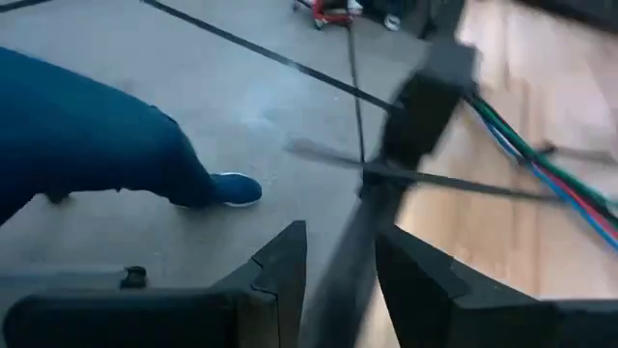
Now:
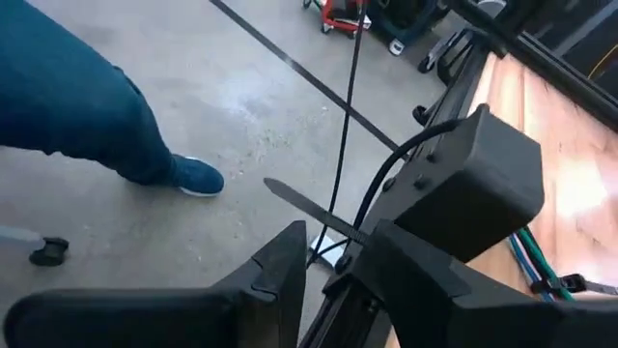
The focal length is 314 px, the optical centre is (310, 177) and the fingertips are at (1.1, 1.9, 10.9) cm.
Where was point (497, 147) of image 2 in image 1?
[443, 58]
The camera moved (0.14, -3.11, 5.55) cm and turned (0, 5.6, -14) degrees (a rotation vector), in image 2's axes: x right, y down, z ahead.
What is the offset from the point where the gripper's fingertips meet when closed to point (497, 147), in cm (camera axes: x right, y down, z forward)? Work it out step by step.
In image 1: (443, 58)
Lens distortion: small
Without the rotation = (443, 58) rotated by (0, -5.6, 14) degrees = (432, 93)
Disparity in x = 432 − 497 = -65 px
Pixels from centre = 432 − 310 = 122 px
Depth = (focal length × move right − pixels from centre × move ahead) / disparity = (314 × 0.14 − 122 × 5.55) / (-65) = (43.96 − 677.1) / (-65) = -633.14 / (-65) = 9.7 cm
Right of the camera = (x − centre x) × depth / focal length = (497 − 310) × 9.7 / 314 = 5.8 cm
Down from the camera = (y − centre y) × depth / focal length = (147 − 177) × 9.7 / 314 = -0.9 cm
From the fingertips = (right, down, depth) − fingertips = (5.8, -0.9, 9.7) − (1.1, 1.9, 10.9) = (4.7, -2.8, -1.2) cm
Between the fingers? no
